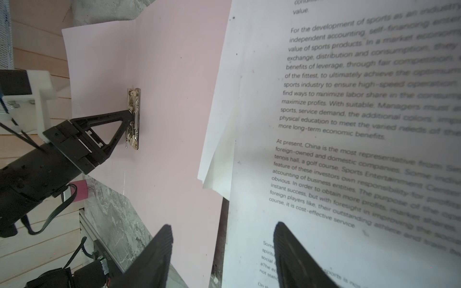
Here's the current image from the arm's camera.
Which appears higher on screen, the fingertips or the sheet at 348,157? the sheet at 348,157
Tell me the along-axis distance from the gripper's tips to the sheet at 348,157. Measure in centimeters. 2.7
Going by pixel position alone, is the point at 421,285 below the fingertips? yes
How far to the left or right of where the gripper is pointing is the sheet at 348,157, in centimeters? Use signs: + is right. 8.6
